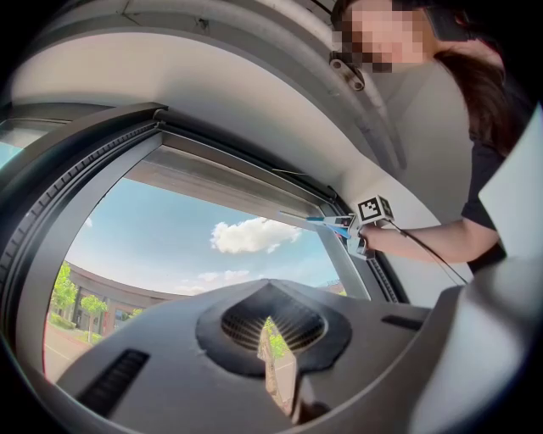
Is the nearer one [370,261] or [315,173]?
[370,261]

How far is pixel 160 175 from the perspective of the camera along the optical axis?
345 millimetres

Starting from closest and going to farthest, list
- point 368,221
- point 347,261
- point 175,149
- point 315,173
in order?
1. point 368,221
2. point 175,149
3. point 347,261
4. point 315,173

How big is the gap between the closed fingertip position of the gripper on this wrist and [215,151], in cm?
39.0

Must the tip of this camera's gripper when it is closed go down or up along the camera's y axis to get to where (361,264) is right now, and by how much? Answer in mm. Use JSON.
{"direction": "down", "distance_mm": 141}

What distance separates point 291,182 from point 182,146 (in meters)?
0.413

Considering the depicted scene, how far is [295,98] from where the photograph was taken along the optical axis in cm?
36.5

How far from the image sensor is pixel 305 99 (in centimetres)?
36.9

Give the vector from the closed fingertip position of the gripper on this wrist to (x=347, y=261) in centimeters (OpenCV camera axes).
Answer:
(34.5, 14.3, 37.5)

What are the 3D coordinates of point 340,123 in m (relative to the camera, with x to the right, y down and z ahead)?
(0.346, -0.433, 0.467)

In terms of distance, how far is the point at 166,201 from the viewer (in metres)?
0.339

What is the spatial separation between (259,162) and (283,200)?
9.21 inches

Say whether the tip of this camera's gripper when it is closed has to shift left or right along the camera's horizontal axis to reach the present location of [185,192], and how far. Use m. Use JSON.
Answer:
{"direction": "left", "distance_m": 0.278}

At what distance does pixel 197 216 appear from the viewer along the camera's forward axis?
0.379m

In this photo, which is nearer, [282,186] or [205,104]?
[205,104]

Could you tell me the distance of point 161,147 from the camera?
12.80 inches

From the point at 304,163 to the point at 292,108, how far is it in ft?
0.837

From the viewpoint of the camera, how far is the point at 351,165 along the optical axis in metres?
0.592

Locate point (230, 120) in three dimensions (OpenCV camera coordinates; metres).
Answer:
(-0.129, -0.349, 0.393)

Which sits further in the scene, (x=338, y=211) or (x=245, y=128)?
(x=338, y=211)

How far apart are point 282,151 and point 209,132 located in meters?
0.308

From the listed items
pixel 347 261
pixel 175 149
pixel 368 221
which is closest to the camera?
pixel 368 221

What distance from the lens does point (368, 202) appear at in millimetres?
279

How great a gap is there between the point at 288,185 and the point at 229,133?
325mm

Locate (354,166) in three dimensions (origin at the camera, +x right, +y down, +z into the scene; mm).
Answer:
(471, -267, 580)

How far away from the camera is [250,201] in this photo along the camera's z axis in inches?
19.83

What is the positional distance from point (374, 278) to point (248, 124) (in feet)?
2.460
